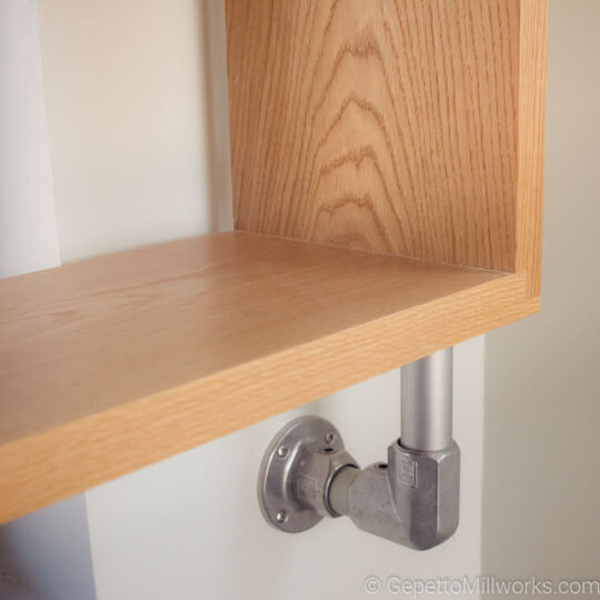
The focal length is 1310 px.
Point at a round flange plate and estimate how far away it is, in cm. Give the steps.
Position in the image: (283, 468)
Endpoints: (273, 526), (310, 417)
Apparent span = √((310 − 273)² + (526 − 417)²) = 115 px
True span ≈ 6.9 cm
Depth = focal length × true span ÷ apparent span = 1310 × 6.9 ÷ 115 = 78.6 cm
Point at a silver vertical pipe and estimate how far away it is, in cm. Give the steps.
Position in the image: (427, 402)
Endpoints: (422, 449), (435, 352)
Apparent span = √((435 − 422)² + (449 − 352)²) = 98 px
True span ≈ 5.5 cm
Depth = focal length × true span ÷ apparent span = 1310 × 5.5 ÷ 98 = 73.5 cm
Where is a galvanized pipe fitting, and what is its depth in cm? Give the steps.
Position in the image: (377, 487)
Endpoints: (261, 505), (455, 445)
Apparent span = √((455 − 261)² + (505 − 445)²) = 203 px
True span ≈ 11.7 cm
Depth = focal length × true span ÷ apparent span = 1310 × 11.7 ÷ 203 = 75.5 cm
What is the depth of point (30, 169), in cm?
69.9
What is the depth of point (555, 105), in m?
0.87
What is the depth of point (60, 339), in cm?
55.8
